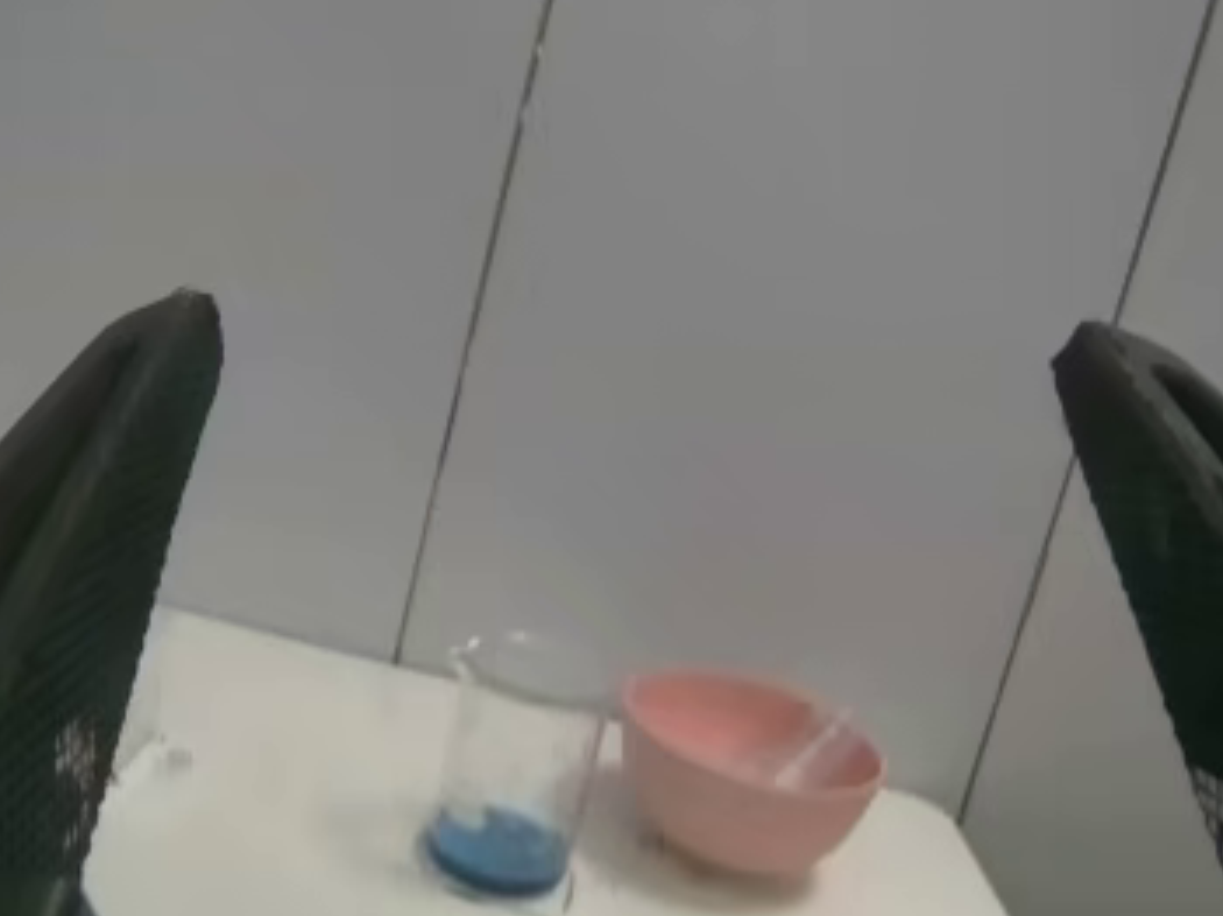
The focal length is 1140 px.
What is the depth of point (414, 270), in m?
0.748
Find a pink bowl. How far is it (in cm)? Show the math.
Location: (746, 781)
Edge pixels: (628, 750), (866, 804)
Size in pixels = sqrt((866 - 628)**2 + (804 - 750)**2) = 244 px
Real size ~ 12.4 cm
Depth = focal length * real size / size in pixels = 1140 * 12.4 / 244 = 57.9 cm
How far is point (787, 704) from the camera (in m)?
0.694
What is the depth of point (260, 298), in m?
0.757
